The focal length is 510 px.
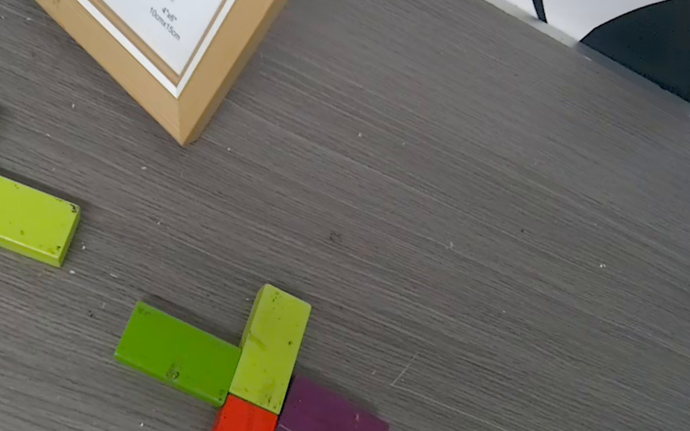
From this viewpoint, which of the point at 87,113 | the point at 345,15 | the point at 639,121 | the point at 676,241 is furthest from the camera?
the point at 639,121

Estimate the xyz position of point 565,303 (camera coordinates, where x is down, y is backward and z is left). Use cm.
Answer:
(5.8, -38.3, -14.4)

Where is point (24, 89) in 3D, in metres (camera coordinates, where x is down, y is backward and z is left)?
(-0.069, -0.268, 0.184)

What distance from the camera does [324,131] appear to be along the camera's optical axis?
348 millimetres

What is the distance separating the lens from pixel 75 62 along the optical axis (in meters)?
0.287

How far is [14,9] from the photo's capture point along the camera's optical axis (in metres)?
0.284

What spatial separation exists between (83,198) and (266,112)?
0.419 ft

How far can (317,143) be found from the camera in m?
0.342

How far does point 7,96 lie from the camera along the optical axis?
262mm

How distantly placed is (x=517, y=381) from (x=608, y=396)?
71mm

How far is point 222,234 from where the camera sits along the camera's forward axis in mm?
287

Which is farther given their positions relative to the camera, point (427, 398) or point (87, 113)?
point (427, 398)

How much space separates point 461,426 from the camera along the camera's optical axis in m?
0.308

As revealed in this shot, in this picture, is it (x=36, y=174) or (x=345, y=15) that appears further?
(x=345, y=15)

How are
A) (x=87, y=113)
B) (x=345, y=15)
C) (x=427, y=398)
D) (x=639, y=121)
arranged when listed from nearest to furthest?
(x=87, y=113) < (x=427, y=398) < (x=345, y=15) < (x=639, y=121)

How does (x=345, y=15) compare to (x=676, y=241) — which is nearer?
(x=345, y=15)

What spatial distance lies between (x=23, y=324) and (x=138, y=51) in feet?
0.493

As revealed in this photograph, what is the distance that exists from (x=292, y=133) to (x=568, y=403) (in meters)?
0.237

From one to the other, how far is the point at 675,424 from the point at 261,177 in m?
0.317

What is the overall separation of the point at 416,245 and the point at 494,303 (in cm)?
6.3

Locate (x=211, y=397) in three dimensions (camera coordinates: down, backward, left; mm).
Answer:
(84, -237, 66)

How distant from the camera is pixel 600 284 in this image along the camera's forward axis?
40.4cm

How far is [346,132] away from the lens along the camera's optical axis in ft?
1.168
